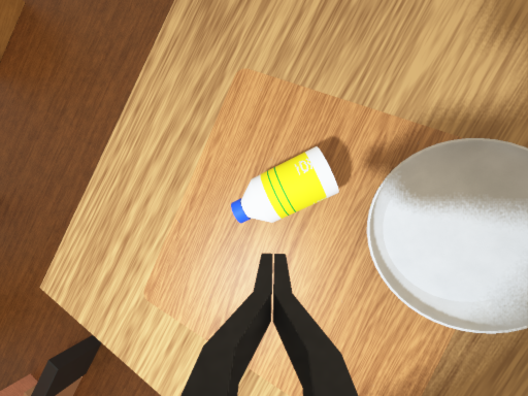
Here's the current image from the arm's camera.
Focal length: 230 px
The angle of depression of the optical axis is 76 degrees.
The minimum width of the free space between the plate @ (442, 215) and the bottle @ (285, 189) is 40 mm.
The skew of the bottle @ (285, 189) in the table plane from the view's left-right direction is 25 degrees.
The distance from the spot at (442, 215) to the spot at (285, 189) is 191 mm.
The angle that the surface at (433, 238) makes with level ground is 0 degrees.
